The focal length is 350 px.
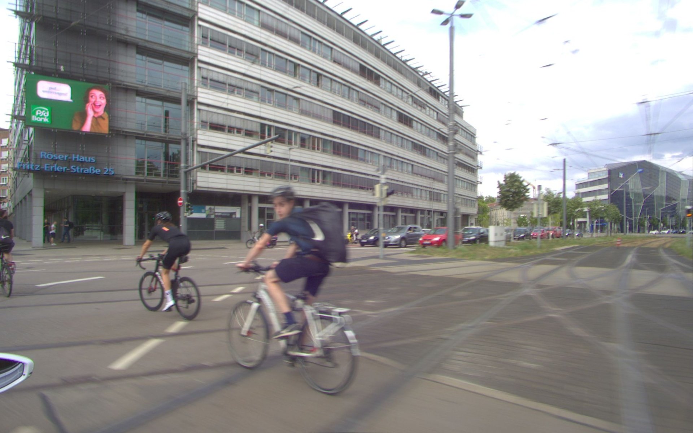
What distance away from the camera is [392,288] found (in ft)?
29.7

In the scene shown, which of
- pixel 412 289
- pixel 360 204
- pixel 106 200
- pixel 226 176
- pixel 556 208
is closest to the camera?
pixel 412 289

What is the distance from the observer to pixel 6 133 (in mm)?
77795

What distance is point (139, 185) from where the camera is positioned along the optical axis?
89.0 feet

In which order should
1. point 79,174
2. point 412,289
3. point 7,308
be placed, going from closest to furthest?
point 7,308 < point 412,289 < point 79,174

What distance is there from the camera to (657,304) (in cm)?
732

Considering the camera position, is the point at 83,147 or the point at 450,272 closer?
the point at 450,272

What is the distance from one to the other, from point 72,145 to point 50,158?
1.78 metres

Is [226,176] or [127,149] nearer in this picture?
[127,149]

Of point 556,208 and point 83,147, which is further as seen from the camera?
point 556,208

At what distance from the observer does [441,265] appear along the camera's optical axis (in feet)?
49.2

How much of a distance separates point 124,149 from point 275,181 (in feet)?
39.5

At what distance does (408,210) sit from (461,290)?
45.7 m

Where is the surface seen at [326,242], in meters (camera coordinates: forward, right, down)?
(3.19, -0.18, 0.17)

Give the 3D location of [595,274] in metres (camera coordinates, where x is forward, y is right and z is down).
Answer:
(12.17, 8.52, 1.71)

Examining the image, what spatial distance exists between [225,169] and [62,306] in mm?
29720

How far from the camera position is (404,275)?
11.8m

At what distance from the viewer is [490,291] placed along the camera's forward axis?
8741 millimetres

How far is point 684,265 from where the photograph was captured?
1595 cm

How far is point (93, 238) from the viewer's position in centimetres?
3011

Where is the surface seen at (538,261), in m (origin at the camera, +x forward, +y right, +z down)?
(17.56, 9.50, 1.82)

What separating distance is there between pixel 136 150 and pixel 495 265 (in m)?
26.1

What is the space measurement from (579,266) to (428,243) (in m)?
9.96
